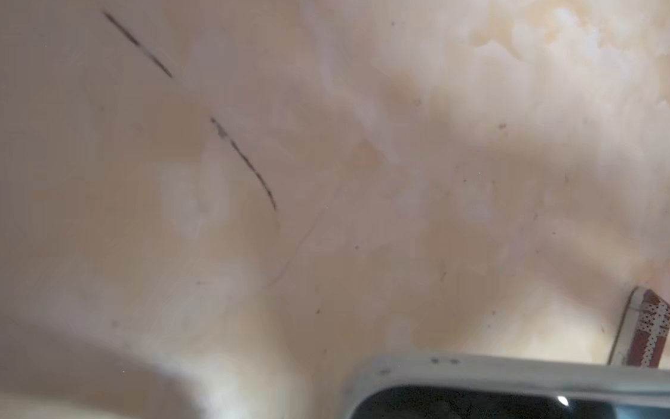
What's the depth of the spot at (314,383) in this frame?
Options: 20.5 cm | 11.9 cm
11.9 cm
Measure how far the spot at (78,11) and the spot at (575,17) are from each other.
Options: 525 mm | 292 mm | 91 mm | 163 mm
163 mm
